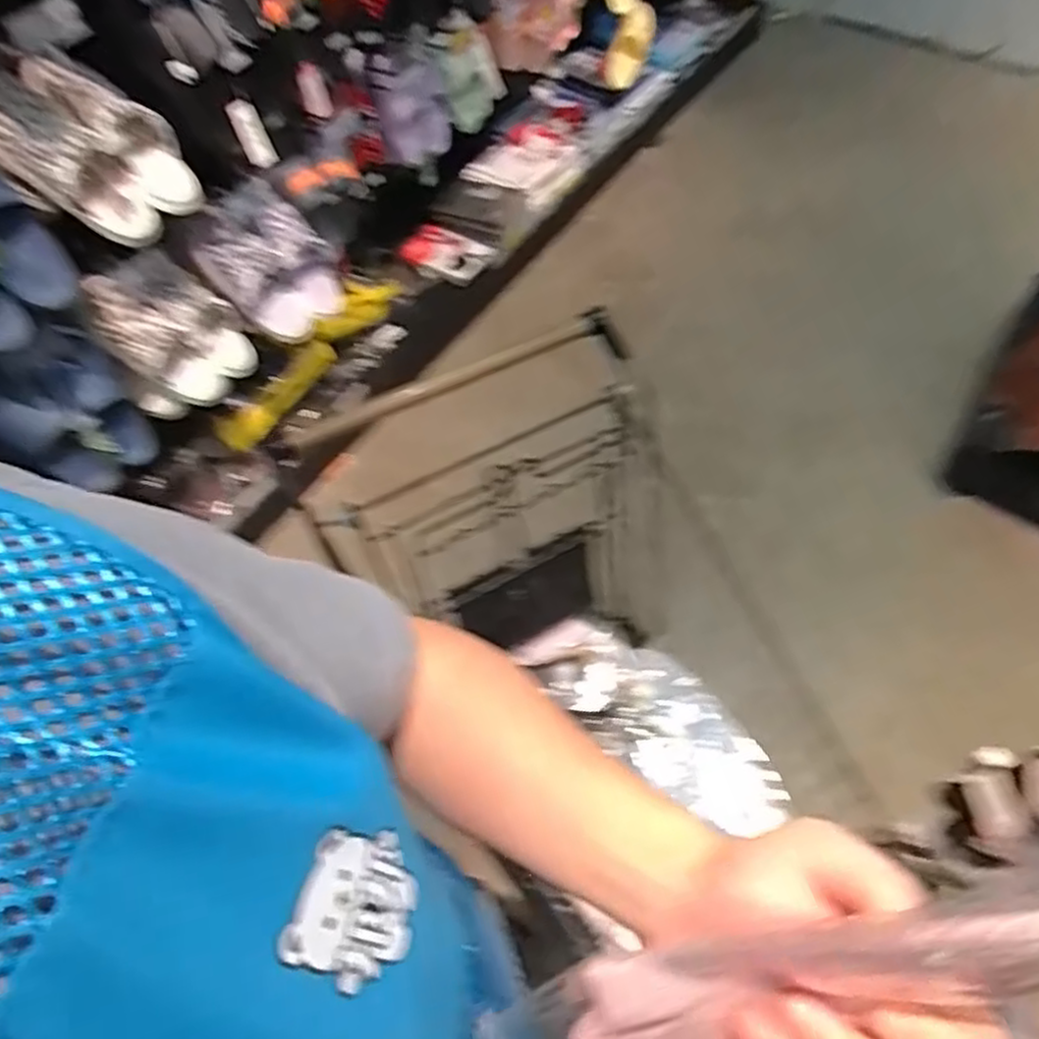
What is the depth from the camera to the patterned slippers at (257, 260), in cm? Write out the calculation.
Edge pixels: (219, 199), (333, 315)
Real span across the view: about 29.5 cm
Apparent span = sqrt((333 - 219)^2 + (315 - 199)^2) = 163 px
Focal length: about 730 px
Distance = focal length * real span / apparent span = 730 * 29.5 / 163 = 132.1 cm
